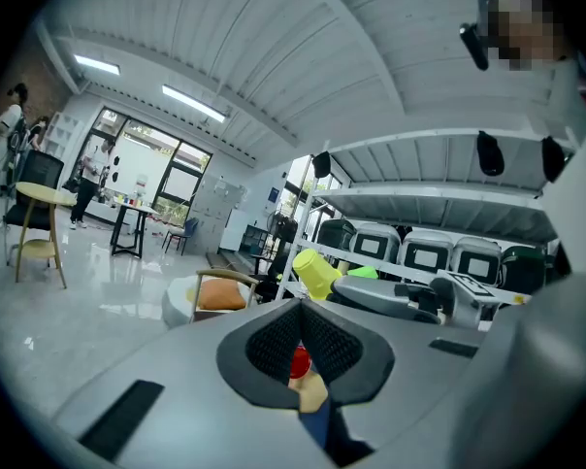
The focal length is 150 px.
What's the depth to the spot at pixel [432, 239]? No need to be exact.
0.6 m.
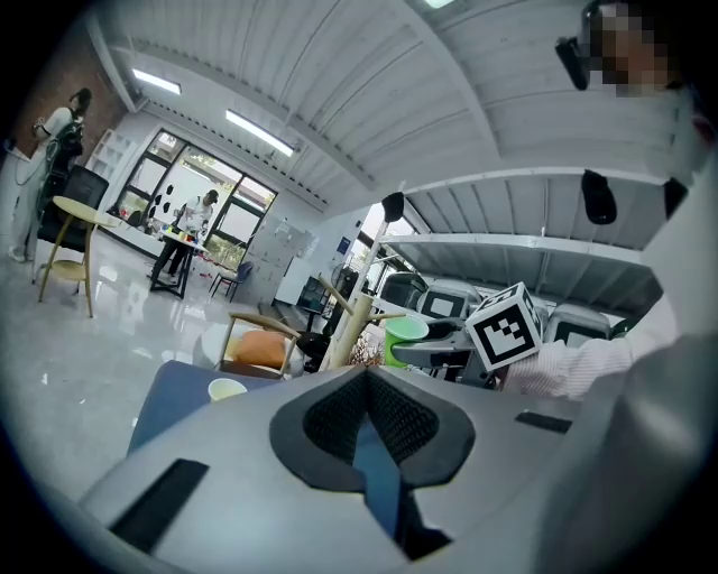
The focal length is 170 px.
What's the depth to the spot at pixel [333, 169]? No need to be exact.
2.7 m.
